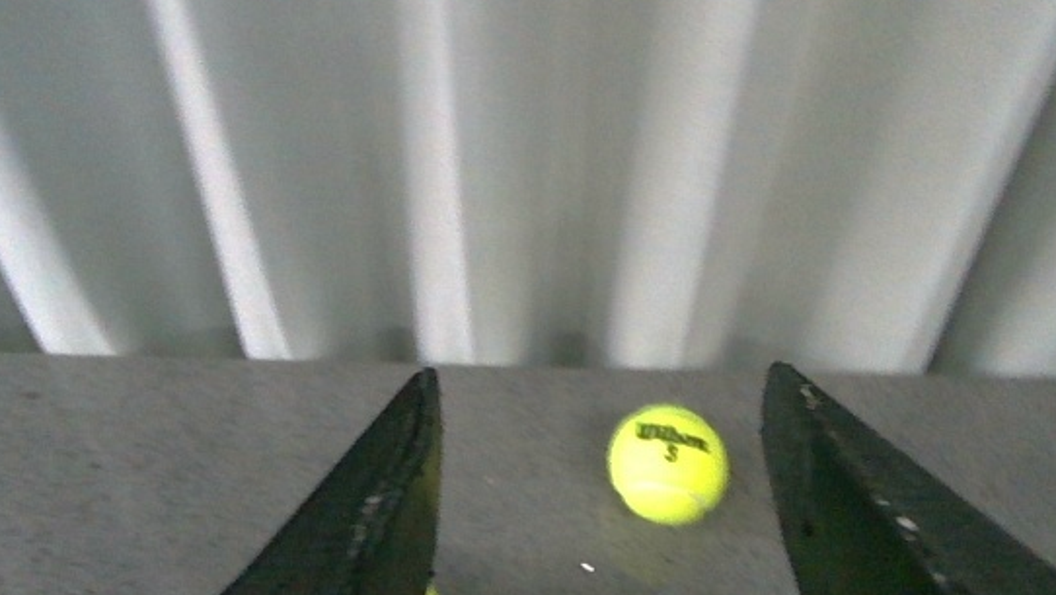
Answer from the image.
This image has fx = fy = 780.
How wide does the ball at (667, 455) measure? Tell me briefly. About 7.2 centimeters across.
For this image, determine the depth of the ball at (667, 455). Tell me briefly. It's roughly 45.8 centimeters from the lens.
